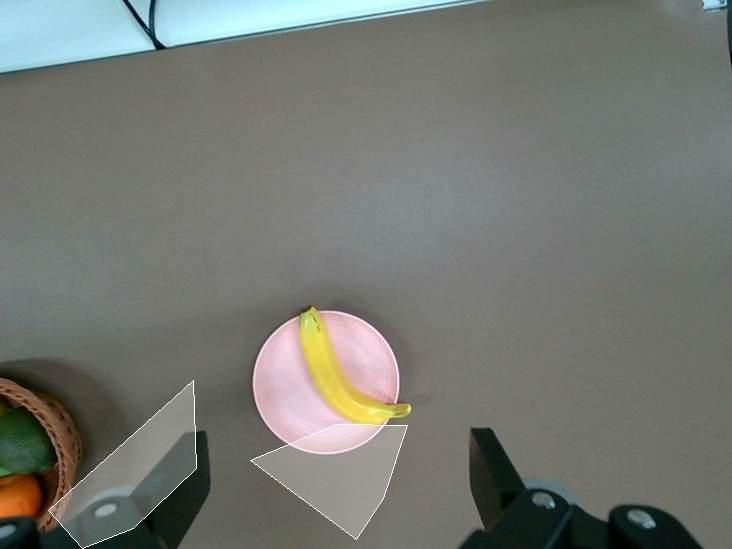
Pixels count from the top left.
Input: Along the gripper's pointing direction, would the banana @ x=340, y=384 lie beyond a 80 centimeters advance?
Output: no
